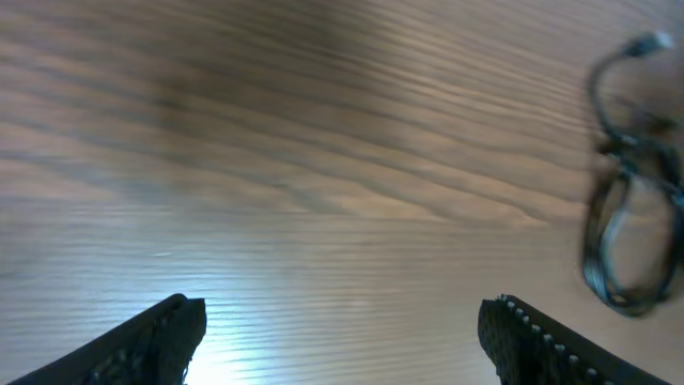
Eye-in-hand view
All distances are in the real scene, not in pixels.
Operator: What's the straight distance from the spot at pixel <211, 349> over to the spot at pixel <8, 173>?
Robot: As the crow flies, the spot at pixel <211, 349> to the spot at pixel <8, 173> is 0.120 metres.
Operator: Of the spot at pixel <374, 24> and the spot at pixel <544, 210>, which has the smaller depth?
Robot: In this photo, of the spot at pixel <374, 24> and the spot at pixel <544, 210>, the one closer to the camera is the spot at pixel <374, 24>.
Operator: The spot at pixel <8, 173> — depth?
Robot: The spot at pixel <8, 173> is at a depth of 0.145 metres.
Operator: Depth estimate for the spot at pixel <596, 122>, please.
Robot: Looking through the camera, the spot at pixel <596, 122> is about 0.289 metres away.
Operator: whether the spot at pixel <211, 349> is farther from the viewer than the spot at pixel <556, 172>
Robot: nope
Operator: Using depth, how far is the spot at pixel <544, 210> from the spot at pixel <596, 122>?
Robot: A string stretched from the spot at pixel <544, 210> to the spot at pixel <596, 122> would measure 0.094 metres.
